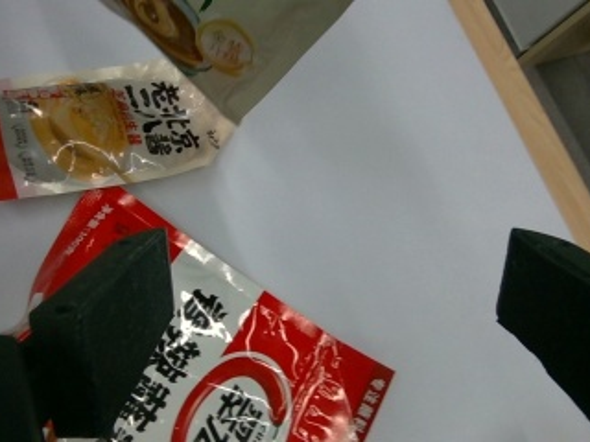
depth reading for the red sauce packet at pixel (x=212, y=367):
23.8cm
lens-to-spot at (x=526, y=185) distance:
37.8cm
distance from camera to the spot at (x=544, y=30):
126.3cm
